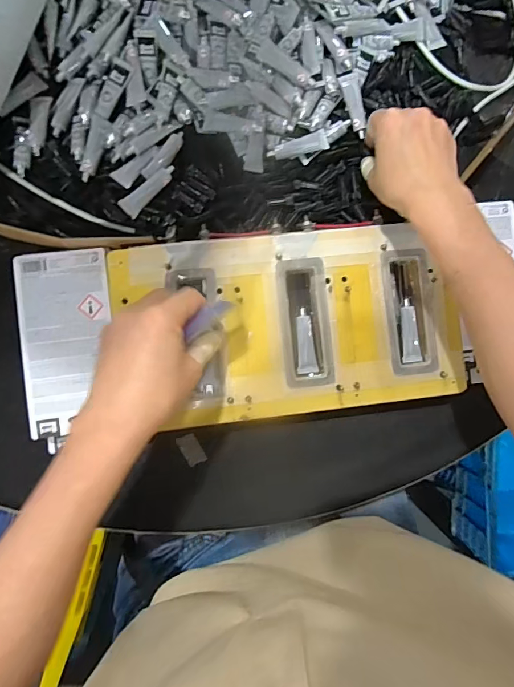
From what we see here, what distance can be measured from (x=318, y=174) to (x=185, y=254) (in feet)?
0.51

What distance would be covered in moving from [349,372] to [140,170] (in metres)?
0.26

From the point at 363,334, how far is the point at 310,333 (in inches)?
1.94

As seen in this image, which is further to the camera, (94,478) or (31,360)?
(31,360)

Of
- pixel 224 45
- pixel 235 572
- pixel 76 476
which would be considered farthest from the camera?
pixel 224 45

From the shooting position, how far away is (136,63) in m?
0.37

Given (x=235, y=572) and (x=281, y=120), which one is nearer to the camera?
(x=235, y=572)

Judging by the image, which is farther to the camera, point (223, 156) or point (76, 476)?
point (223, 156)

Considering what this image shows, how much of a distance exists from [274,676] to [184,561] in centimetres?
27.7

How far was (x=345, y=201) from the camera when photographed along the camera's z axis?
404mm

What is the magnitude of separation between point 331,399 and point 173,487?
17.8 centimetres

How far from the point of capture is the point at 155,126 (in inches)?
14.99

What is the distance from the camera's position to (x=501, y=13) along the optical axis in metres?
0.41

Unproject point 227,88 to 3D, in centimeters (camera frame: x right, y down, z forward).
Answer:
(-2.7, -23.7, 38.0)

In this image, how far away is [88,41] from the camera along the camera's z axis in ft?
1.24

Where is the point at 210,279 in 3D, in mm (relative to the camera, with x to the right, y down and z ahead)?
(-40, -58, 373)

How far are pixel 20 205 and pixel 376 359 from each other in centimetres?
35.8

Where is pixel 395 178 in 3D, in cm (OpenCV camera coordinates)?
(11.1, -13.1, 32.3)

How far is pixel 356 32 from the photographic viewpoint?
0.39m

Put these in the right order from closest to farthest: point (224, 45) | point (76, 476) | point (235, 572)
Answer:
point (76, 476) < point (235, 572) < point (224, 45)

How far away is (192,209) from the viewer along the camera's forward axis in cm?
39.1

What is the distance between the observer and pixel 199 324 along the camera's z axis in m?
0.32

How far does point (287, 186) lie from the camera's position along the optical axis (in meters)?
0.40
